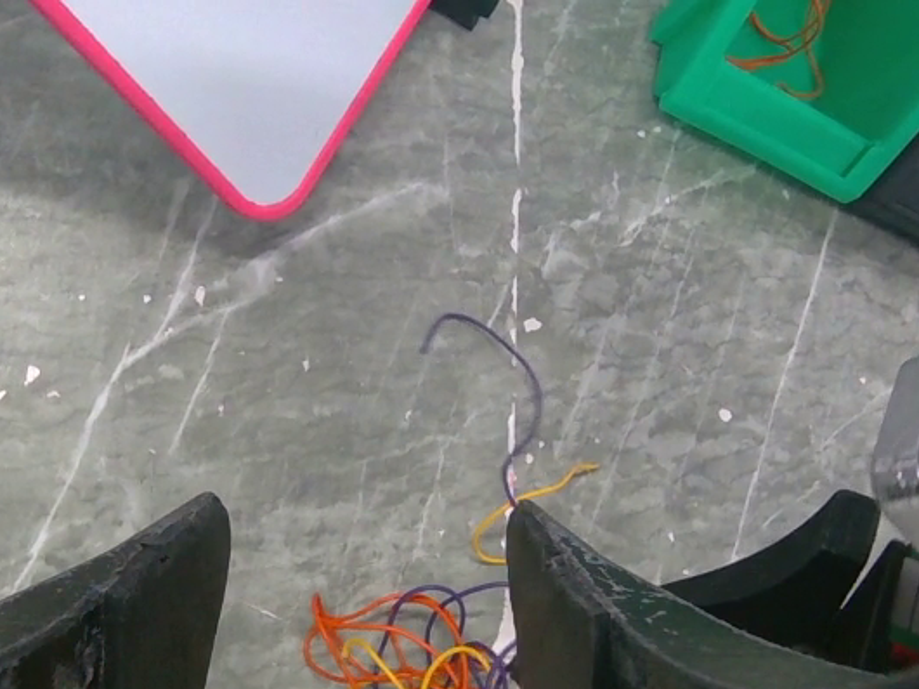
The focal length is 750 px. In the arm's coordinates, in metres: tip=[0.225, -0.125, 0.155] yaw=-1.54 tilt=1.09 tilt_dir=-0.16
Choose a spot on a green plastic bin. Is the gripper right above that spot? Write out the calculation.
Green plastic bin: pixel (892, 47)
Where the gripper would land: (244, 525)
Error right in the image ≈ 0.297 m
Error up in the image ≈ 0.241 m
Image right, in the arm's axes = (cos(yaw), sin(yaw)) = (cos(-1.54), sin(-1.54)) = (0.031, -1.000)
Image up, in the arm's axes = (-sin(yaw), cos(yaw)) = (1.000, 0.031)
Move = error right × image right + error up × image up = 0.297 × (0.031, -1.000) + 0.241 × (1.000, 0.031) = (0.250, -0.290) m
Goal = tip + move = (0.225, -0.125) + (0.250, -0.290) = (0.475, -0.415) m
Length of the move = √(0.250² + (-0.290)²) = 0.383 m
Lined up (within 0.02 m)? 0.383 ≥ 0.02, so no
